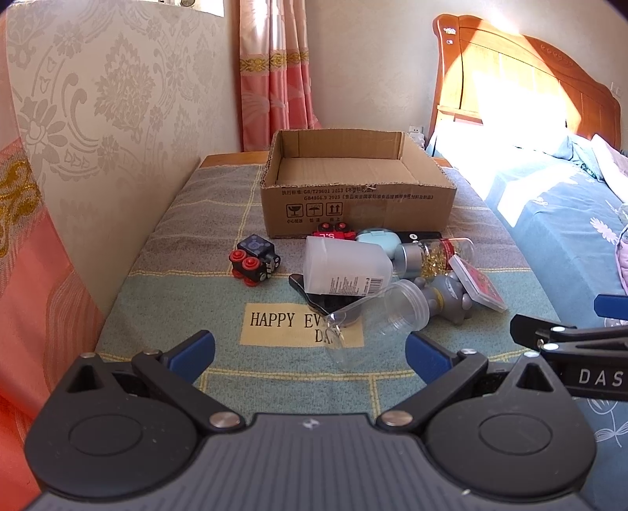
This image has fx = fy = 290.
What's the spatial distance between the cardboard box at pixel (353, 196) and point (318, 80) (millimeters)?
1301 millimeters
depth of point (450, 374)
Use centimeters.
7.6 centimeters
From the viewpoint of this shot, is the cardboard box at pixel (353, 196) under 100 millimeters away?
no
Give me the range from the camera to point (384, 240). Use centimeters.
35.1 centimeters
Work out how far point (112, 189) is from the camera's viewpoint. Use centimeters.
29.4 centimeters
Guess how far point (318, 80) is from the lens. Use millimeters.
1310 millimeters
